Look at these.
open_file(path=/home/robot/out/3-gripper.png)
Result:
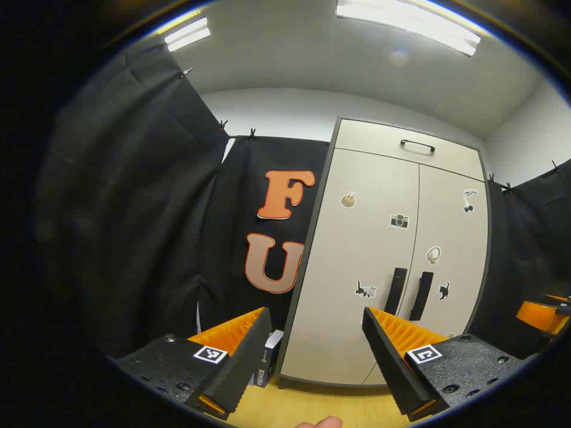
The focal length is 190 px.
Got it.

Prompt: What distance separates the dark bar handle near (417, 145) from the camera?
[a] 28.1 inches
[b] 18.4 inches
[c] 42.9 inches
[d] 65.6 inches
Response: [b]

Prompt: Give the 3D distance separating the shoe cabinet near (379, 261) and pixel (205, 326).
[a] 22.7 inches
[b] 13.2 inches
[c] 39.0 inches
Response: [c]

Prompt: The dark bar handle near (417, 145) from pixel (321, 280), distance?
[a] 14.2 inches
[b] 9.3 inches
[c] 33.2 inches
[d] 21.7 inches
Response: [d]

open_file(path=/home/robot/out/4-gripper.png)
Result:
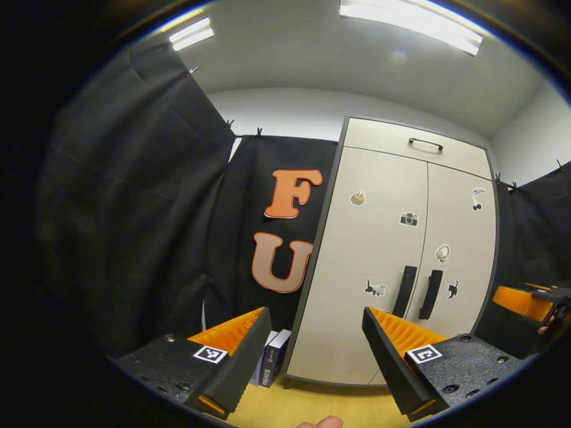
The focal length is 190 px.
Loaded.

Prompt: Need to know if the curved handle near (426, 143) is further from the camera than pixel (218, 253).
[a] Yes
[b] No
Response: [b]

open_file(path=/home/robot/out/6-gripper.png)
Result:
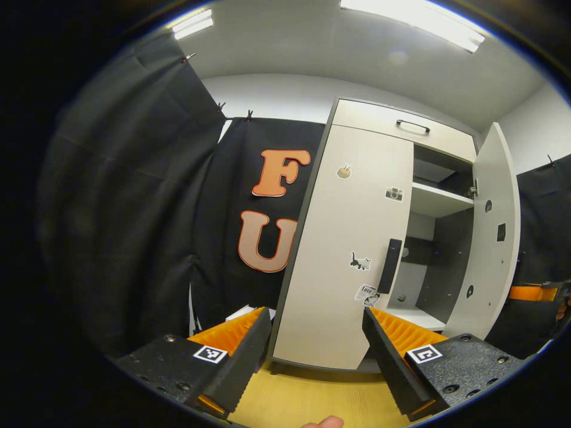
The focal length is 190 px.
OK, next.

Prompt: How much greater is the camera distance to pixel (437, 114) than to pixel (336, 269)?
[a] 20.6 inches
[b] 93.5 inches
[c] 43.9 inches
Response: [c]

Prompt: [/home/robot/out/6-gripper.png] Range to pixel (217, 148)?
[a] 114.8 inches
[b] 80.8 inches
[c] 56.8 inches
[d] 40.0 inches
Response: [d]

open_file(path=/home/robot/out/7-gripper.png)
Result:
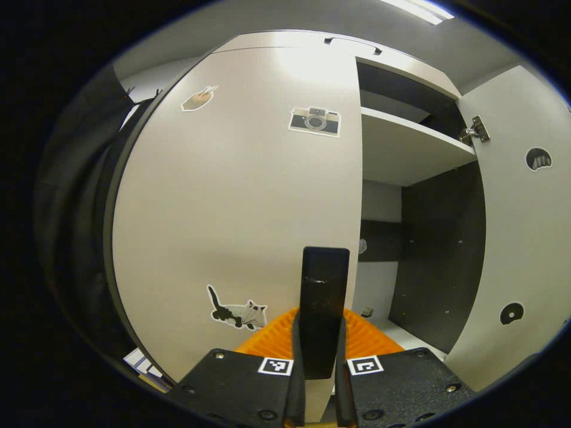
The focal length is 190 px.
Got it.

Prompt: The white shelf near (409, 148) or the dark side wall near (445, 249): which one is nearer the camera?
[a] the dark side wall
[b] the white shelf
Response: [b]

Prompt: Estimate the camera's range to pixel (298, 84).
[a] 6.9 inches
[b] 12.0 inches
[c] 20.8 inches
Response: [a]

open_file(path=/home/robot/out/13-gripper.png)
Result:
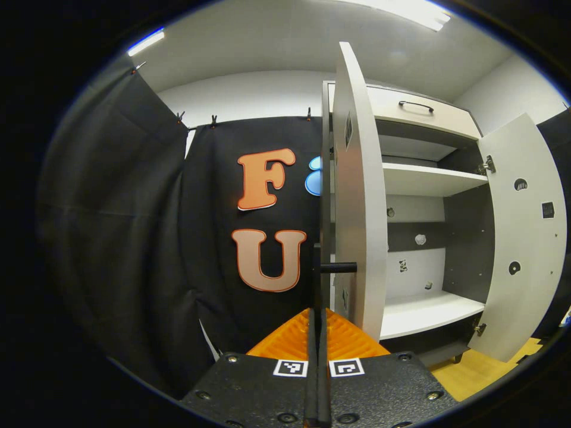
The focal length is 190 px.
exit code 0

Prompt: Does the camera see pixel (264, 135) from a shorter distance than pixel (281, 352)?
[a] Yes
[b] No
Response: [b]

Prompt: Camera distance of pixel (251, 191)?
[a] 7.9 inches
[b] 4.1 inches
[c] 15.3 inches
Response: [c]

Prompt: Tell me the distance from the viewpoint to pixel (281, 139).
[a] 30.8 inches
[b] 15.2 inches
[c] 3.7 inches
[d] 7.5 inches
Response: [b]

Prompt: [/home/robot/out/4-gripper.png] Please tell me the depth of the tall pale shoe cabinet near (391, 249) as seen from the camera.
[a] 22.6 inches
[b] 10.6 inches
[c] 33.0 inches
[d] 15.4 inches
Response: [d]

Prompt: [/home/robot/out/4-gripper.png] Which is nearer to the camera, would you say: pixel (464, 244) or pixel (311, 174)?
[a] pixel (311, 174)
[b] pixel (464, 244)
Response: [b]

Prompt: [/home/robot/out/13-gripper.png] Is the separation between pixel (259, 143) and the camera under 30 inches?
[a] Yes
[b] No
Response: [a]

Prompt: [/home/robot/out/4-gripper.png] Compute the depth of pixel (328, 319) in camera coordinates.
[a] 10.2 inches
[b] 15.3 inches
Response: [b]

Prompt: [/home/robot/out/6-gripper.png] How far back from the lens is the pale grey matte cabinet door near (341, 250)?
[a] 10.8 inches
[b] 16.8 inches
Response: [b]

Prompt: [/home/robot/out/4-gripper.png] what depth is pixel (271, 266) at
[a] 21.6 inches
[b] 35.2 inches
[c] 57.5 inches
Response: [b]

